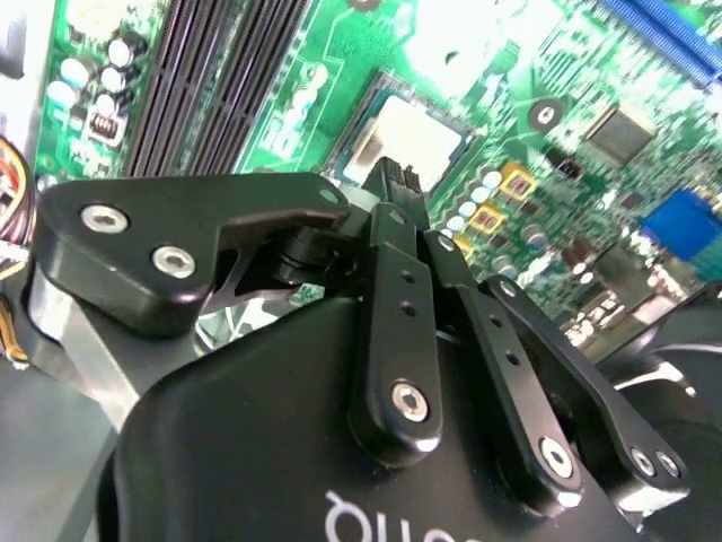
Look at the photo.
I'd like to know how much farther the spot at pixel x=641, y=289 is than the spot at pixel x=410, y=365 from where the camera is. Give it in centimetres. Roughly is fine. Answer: The spot at pixel x=641, y=289 sits 10 cm further back.
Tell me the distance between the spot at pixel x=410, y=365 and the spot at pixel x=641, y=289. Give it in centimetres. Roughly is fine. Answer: approx 14 cm
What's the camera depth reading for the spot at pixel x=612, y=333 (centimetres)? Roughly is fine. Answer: Looks like 21 cm.
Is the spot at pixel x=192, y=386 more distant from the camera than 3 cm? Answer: Yep
